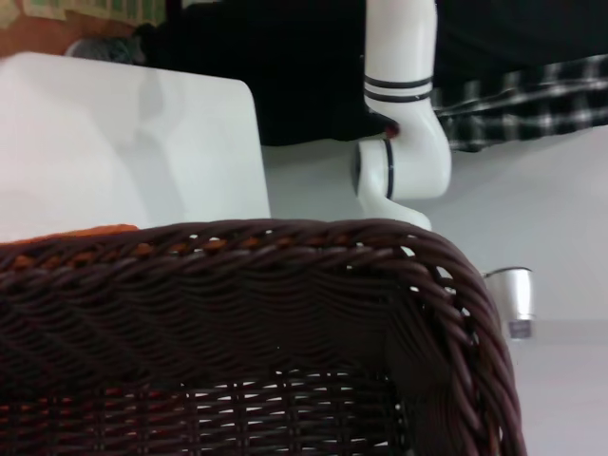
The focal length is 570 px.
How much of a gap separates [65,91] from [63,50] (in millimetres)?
949

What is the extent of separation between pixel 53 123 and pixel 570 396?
90.8 cm

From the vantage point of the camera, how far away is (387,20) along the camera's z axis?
0.512 meters

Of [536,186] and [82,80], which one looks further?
[536,186]

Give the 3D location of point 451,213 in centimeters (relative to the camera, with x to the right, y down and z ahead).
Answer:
(27.4, -3.1, 111.6)

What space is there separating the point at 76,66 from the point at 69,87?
0.022 m

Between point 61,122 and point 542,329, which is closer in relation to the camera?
point 61,122

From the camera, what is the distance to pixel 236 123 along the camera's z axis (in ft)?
2.483

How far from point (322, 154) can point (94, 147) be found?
648mm

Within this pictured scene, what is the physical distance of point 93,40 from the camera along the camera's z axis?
54.75 inches

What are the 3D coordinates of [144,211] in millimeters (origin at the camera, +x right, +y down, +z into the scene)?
(-169, -18, 589)

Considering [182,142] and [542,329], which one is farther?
[542,329]

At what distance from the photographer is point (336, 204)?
118.2 centimetres

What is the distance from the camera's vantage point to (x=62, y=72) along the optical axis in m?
0.500

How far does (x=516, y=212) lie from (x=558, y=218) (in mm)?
73

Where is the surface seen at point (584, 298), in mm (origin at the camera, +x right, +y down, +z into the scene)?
(543, 138, 1151)

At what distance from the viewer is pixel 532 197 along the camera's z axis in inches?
41.13

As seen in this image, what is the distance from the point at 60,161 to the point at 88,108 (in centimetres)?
6.2

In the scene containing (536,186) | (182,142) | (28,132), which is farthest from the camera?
(536,186)

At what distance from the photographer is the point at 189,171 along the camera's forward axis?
0.659 m

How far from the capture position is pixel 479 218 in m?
1.100

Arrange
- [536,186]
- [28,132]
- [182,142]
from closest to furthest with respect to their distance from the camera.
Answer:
1. [28,132]
2. [182,142]
3. [536,186]

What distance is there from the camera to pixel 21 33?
4.055 feet
